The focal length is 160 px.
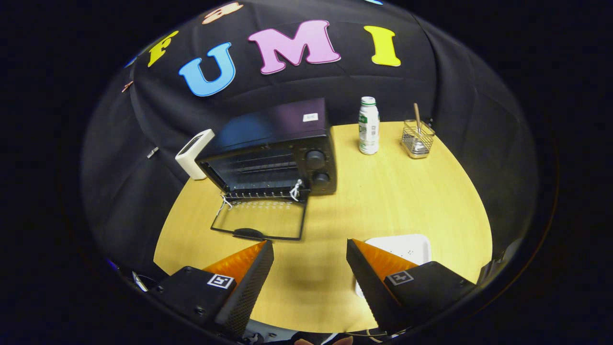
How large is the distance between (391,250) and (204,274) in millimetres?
310

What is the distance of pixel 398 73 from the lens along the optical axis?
494mm

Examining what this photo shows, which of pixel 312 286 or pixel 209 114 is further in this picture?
pixel 209 114

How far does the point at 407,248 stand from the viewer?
241mm

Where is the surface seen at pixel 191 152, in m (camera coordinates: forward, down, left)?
(0.484, -0.119, 0.471)

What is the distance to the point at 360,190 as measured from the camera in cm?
38.2

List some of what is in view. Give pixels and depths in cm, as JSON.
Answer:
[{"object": "black toaster oven", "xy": [277, 149], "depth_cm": 27.6}, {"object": "green cap", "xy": [368, 101], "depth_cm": 35.1}, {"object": "white tray", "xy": [407, 244], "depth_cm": 24.6}, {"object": "round wooden table", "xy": [392, 201], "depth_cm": 33.5}, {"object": "wooden stick", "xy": [417, 113], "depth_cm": 37.4}]

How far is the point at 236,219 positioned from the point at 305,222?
199 millimetres

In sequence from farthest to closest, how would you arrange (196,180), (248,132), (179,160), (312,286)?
(196,180)
(179,160)
(248,132)
(312,286)

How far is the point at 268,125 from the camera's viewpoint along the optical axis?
32.8 cm

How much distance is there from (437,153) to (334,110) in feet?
1.675

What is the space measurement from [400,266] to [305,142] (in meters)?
0.242

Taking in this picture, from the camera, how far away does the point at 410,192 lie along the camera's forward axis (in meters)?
0.335

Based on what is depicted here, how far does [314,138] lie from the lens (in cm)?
25.5

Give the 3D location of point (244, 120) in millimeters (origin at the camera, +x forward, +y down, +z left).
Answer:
(406, -200, 197)

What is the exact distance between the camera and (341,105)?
666 mm

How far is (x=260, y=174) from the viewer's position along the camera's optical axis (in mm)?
463

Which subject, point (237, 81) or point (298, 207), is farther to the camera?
point (237, 81)
